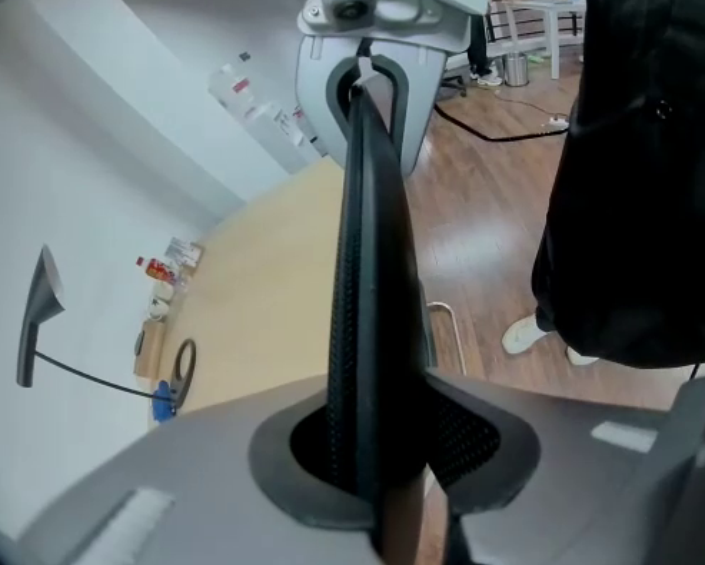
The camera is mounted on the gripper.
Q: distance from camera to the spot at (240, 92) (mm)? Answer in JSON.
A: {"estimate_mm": 1254}
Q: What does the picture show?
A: A gripper holds a dark, flat object upright beside a light wooden table with a lamp and a few small items along its edge, while a person in black stands on the right.
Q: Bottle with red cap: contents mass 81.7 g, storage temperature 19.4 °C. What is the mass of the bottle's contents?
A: 81.7 g
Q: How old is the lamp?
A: The photo can't show how old the lamp is.
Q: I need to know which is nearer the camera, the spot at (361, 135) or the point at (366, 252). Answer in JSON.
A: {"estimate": "point at (366, 252)"}
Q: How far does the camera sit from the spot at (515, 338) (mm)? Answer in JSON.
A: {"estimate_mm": 743}
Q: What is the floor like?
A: It is a brown floor that looks like wood.
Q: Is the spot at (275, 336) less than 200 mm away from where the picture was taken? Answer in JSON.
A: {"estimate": false}
